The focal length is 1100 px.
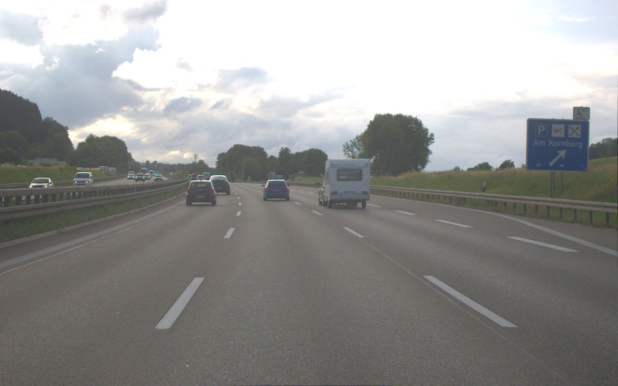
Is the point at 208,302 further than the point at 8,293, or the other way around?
the point at 8,293

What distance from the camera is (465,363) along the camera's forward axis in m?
9.17

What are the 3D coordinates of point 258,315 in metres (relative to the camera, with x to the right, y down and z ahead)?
(-0.54, 1.41, 12.38)

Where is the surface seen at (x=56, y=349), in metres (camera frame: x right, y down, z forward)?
(-2.26, 1.44, 9.95)

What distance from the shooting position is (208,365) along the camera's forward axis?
9.10 metres

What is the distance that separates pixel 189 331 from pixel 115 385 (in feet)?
9.53

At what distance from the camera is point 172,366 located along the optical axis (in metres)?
8.99

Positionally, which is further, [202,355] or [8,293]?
[8,293]

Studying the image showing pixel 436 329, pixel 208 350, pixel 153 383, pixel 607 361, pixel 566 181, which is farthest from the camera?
pixel 566 181

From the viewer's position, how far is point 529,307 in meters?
13.1

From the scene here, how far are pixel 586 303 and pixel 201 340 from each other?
5.29 metres

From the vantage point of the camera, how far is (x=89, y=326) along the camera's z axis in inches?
456

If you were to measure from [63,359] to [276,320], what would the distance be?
123 inches

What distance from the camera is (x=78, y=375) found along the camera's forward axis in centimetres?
866

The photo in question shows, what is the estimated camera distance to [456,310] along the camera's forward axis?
12.8 metres

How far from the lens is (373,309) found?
12.8 meters

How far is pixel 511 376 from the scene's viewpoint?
8518 mm

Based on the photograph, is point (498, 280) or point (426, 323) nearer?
point (426, 323)

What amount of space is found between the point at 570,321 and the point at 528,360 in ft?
8.81

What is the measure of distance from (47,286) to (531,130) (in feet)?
131

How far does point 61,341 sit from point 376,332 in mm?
3090

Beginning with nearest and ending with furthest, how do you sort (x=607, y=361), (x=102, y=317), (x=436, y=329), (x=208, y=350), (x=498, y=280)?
(x=607, y=361), (x=208, y=350), (x=436, y=329), (x=102, y=317), (x=498, y=280)

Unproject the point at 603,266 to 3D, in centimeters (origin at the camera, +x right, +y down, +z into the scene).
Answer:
(513, 134, 1908)
